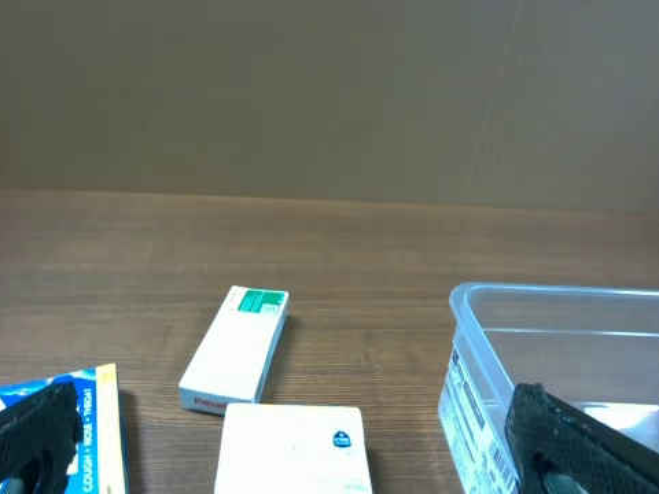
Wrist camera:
The camera sees the surface at 308,412 at a depth of 260 mm.
When the surface at 54,393 and the surface at 106,227 are compared by camera distance, the farther is the surface at 106,227.
Of the surface at 122,190 and the surface at 522,292, the more distant from the viewpoint is the surface at 122,190.
The surface at 518,394 sits 95 mm from the camera.
The surface at 295,93 is at a depth of 551 mm.
The actual distance between the surface at 106,227 and the surface at 518,394 is close to 512 mm.
